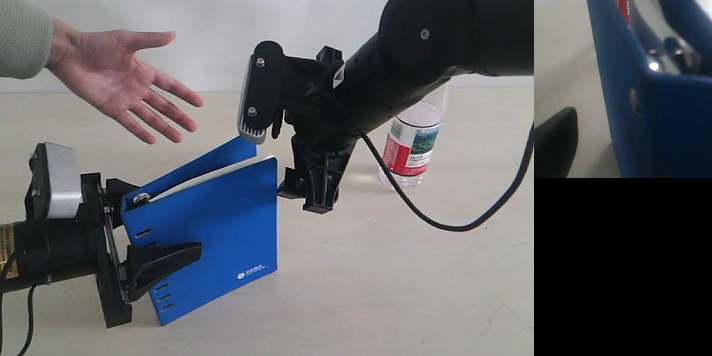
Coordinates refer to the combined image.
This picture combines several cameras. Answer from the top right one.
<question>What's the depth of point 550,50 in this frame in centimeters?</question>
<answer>approximately 47 cm</answer>
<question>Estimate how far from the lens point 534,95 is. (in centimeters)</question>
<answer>approximately 37 cm</answer>
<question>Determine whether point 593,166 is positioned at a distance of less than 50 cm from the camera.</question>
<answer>yes</answer>
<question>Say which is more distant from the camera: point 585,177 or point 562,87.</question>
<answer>point 562,87</answer>
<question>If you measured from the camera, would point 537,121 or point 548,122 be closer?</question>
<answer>point 548,122</answer>
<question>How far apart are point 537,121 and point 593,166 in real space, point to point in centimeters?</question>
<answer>approximately 11 cm</answer>
